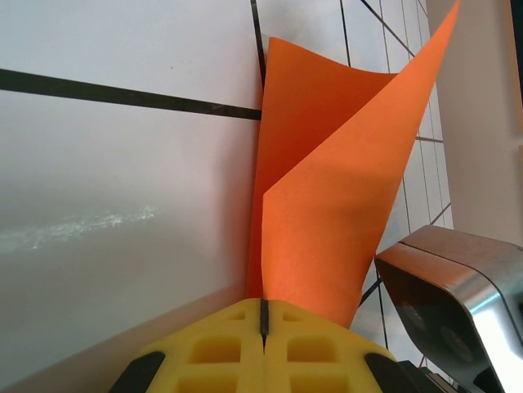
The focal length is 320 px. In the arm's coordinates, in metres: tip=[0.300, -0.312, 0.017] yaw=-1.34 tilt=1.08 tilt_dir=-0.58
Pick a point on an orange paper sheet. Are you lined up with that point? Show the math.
Orange paper sheet: pixel (300, 250)
Going straight down, the gripper lands at: (231, 312)
Gap right in the picture ≈ 0.018 m
Gap up in the picture ≈ 0.019 m
Picture right, in the arm's axes = (cos(yaw), sin(yaw)) = (cos(-1.34), sin(-1.34)) = (0.229, -0.973)
Picture up, in the arm's axes = (-sin(yaw), cos(yaw)) = (0.973, 0.229)
Move = gap right × picture right + gap up × picture up = 0.018 × (0.229, -0.973) + 0.019 × (0.973, 0.229) = (0.023, -0.013) m
Goal = tip + move = (0.300, -0.312) + (0.023, -0.013) = (0.323, -0.325) m
Distance to move = √(0.023² + (-0.013)²) = 0.026 m
Lined up (within 0.02 m)? 0.026 ≥ 0.02, so no
